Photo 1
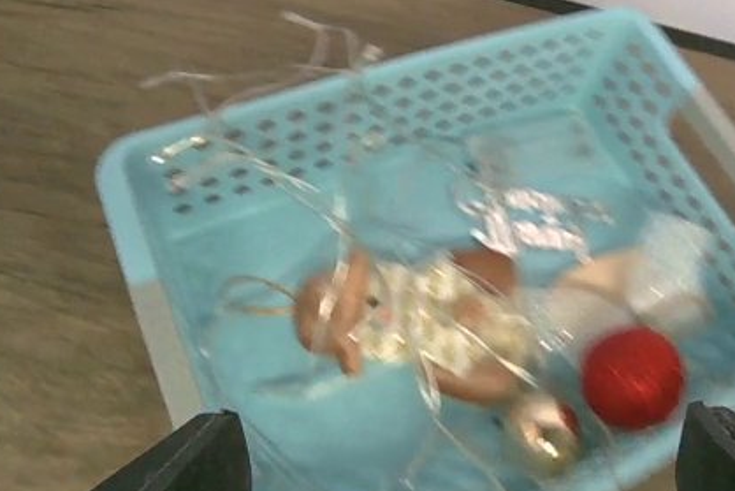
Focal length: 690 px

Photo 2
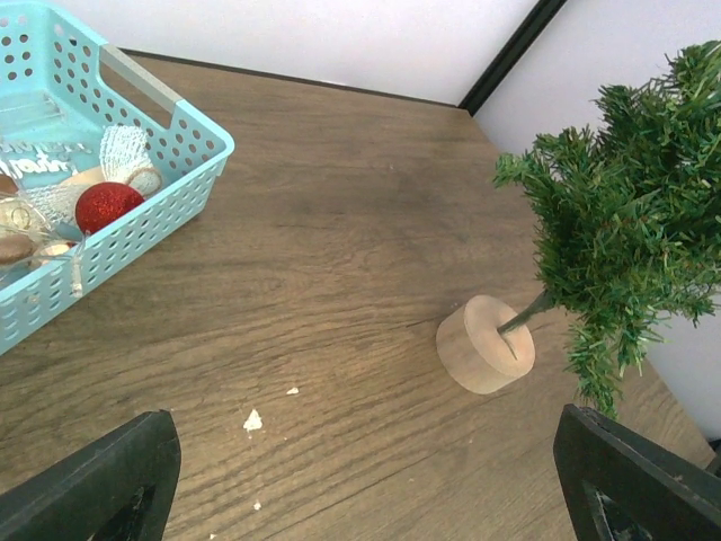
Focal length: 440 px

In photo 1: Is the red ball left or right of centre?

right

